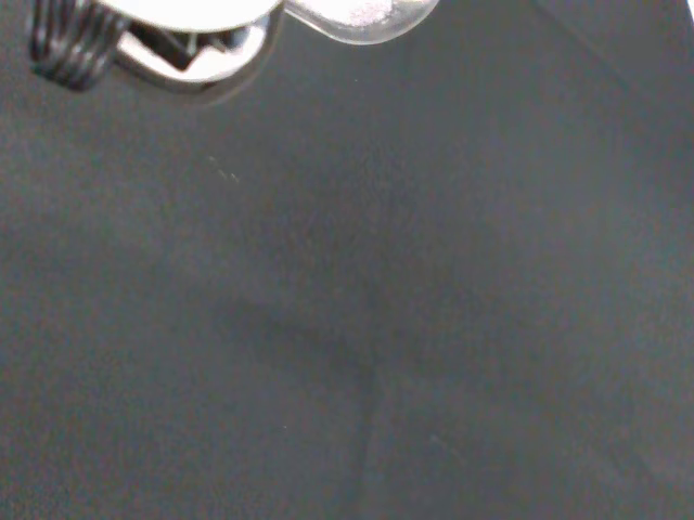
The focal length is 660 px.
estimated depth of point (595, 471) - 41.4 cm
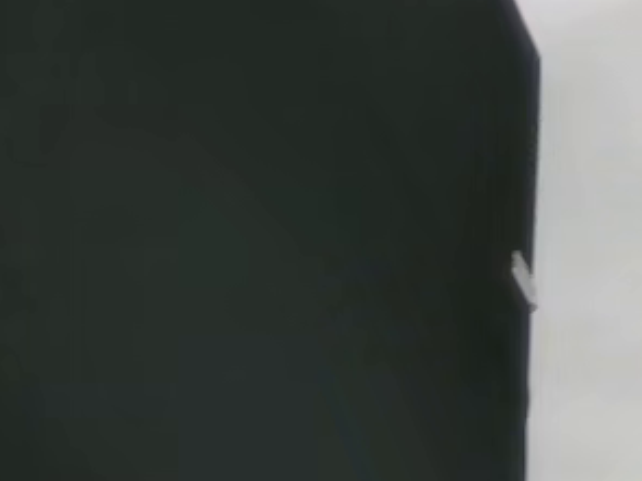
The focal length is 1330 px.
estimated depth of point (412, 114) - 82.2 cm
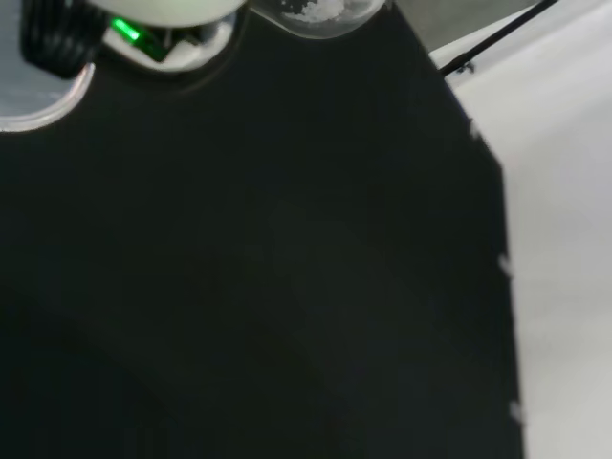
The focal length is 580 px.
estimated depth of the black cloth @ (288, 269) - 49.6 cm
